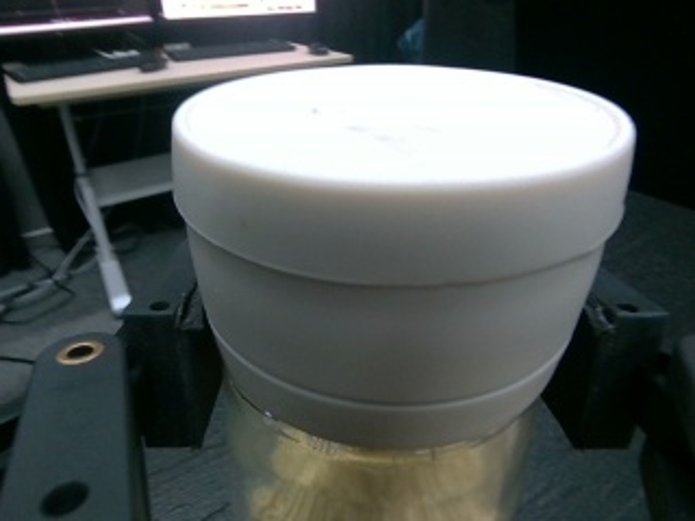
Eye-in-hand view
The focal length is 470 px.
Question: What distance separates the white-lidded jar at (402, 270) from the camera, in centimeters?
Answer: Relative to the camera, the white-lidded jar at (402, 270) sits at a depth of 5.4 cm.

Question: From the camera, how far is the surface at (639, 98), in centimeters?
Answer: The surface at (639, 98) has a depth from the camera of 88.2 cm.

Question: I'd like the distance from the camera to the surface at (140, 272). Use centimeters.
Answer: Along the camera's viewing axis, the surface at (140, 272) is 165.7 cm out.

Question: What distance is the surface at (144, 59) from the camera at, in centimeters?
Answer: The camera sees the surface at (144, 59) at a depth of 150.1 cm.

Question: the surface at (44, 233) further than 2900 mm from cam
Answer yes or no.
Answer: no

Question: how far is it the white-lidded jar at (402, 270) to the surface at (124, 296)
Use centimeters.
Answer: As the crow flies, the white-lidded jar at (402, 270) to the surface at (124, 296) is 158.2 cm.

